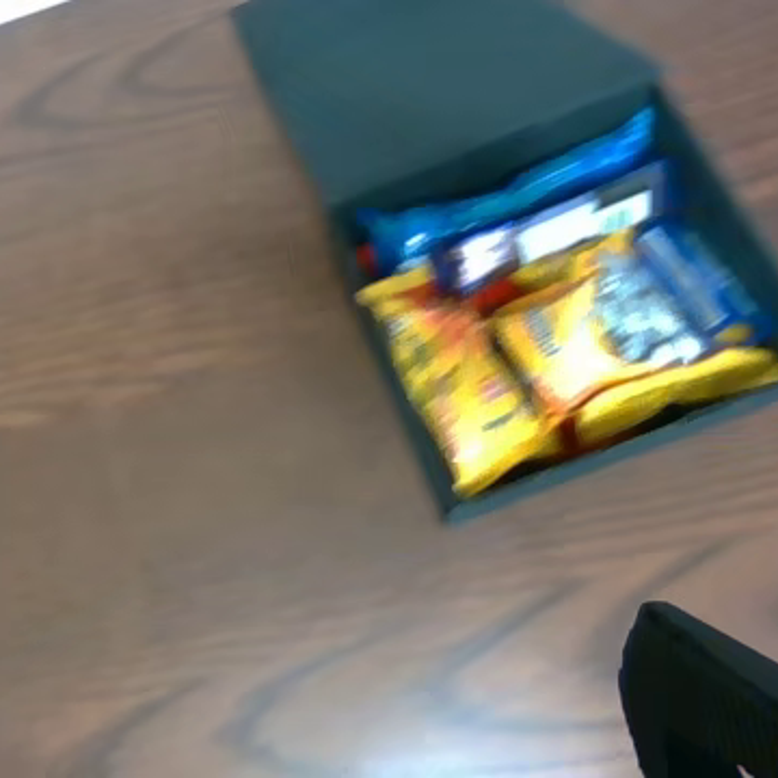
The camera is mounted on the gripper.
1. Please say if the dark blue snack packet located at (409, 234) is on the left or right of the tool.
right
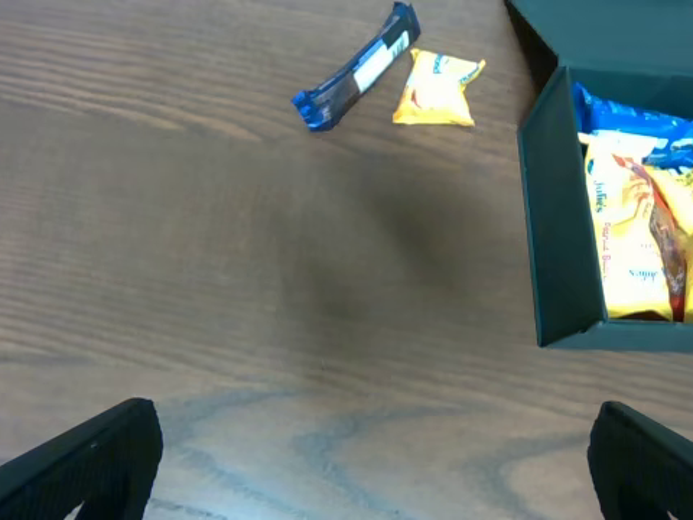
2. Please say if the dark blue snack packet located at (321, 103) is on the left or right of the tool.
left
